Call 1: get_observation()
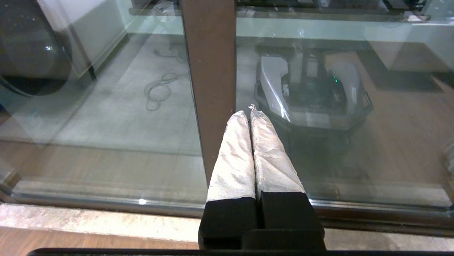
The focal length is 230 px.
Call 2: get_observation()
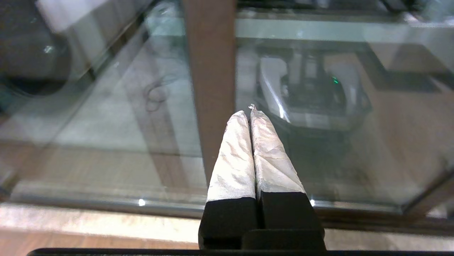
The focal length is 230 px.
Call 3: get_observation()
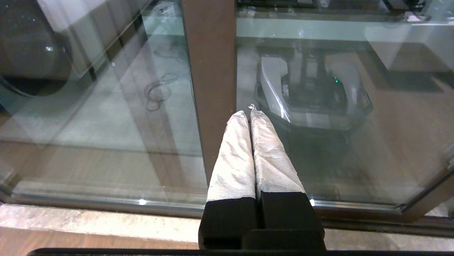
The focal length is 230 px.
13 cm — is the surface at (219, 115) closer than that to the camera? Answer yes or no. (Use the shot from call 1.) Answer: No.
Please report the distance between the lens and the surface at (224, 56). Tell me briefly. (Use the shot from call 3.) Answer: Maybe 20.3 cm.
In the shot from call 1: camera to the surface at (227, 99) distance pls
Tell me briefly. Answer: About 24.0 cm.
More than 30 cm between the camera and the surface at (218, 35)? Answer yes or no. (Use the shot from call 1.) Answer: No.
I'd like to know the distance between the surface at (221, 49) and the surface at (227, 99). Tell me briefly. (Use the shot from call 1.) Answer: Somewhere around 5.6 cm.
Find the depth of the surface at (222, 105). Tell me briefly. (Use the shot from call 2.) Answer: Somewhere near 26.7 cm.
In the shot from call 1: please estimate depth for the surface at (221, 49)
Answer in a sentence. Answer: The surface at (221, 49) sits about 19.8 cm away.
